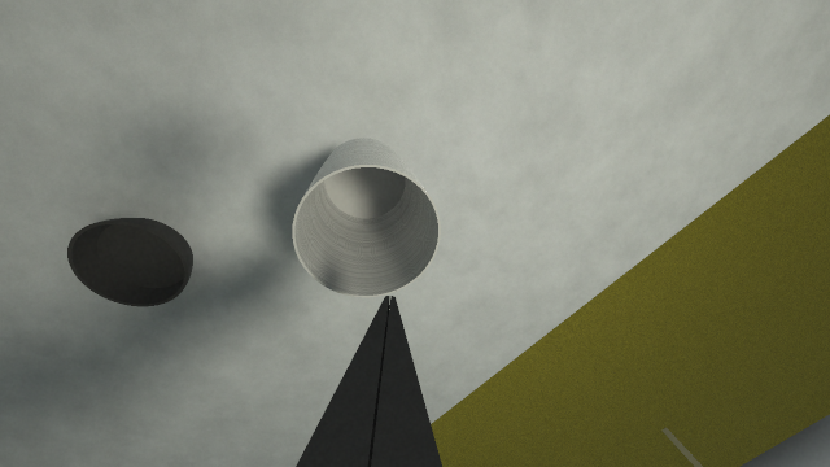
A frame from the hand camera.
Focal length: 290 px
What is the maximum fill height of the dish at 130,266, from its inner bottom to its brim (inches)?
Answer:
0.8
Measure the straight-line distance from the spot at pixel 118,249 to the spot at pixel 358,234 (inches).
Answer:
9.8
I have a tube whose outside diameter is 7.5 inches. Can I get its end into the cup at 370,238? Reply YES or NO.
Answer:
NO
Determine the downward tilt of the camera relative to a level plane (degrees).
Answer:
63
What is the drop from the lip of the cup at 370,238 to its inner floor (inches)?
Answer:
5.6
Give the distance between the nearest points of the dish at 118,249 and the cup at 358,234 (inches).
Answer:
5.9
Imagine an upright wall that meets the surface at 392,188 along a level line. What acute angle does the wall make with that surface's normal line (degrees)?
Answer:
0
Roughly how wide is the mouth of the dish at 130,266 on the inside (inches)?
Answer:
3.6
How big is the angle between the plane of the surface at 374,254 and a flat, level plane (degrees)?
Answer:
89
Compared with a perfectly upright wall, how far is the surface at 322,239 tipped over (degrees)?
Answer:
0
